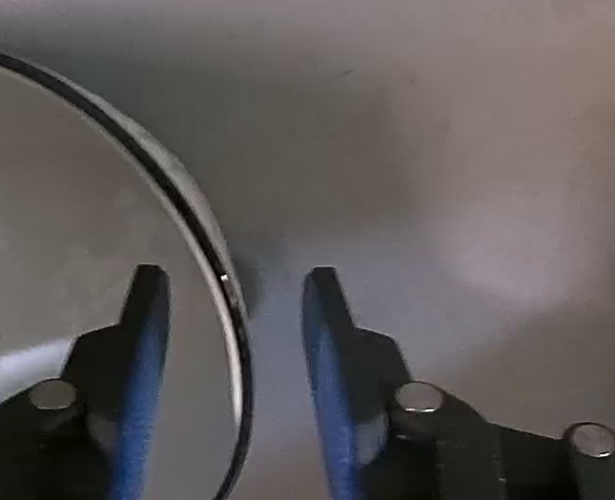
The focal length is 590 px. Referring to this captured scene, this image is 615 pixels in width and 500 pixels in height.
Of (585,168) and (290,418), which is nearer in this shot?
(585,168)

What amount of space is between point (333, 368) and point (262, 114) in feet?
0.201

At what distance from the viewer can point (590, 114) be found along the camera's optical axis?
123mm

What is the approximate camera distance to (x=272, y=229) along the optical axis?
13.4 cm

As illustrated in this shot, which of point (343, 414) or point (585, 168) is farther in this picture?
point (585, 168)

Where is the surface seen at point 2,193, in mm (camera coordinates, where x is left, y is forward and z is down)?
(75, 131, -12)

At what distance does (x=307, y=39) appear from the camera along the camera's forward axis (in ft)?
0.401

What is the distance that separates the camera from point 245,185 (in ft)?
0.431

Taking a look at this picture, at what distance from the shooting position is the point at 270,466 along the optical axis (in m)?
0.151

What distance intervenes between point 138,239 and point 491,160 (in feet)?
0.274

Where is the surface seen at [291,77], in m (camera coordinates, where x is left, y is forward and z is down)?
(0.003, 0.125, -0.038)

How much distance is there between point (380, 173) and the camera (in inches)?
5.09

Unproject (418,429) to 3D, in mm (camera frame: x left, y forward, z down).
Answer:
(-16, 80, 26)

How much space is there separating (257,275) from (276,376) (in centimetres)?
2.7

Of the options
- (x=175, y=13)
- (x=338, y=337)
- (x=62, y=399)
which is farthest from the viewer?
(x=175, y=13)

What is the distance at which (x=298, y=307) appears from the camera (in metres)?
0.139

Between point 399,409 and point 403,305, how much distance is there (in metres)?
0.056

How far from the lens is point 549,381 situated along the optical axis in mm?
141

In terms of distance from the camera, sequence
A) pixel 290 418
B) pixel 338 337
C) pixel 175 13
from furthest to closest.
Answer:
pixel 290 418
pixel 175 13
pixel 338 337

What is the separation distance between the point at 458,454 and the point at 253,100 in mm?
86

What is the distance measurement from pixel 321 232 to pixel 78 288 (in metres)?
0.062

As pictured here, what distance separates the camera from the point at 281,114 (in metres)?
0.127
